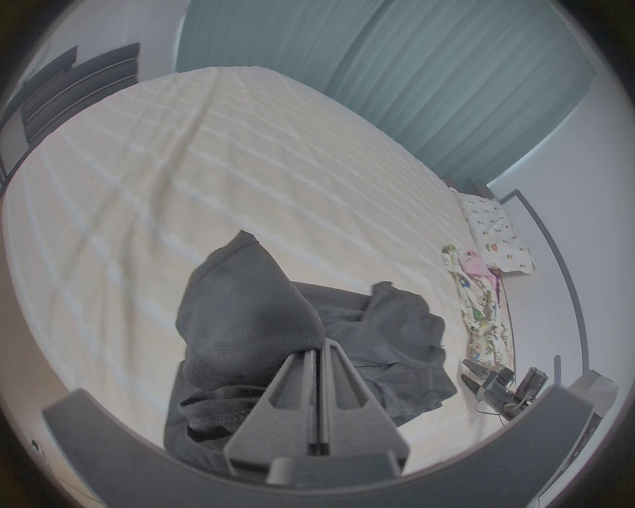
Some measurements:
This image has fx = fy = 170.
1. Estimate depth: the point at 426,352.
247 millimetres
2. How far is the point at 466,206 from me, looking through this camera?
899 millimetres
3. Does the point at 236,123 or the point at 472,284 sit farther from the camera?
The point at 472,284
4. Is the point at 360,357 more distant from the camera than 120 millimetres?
Yes
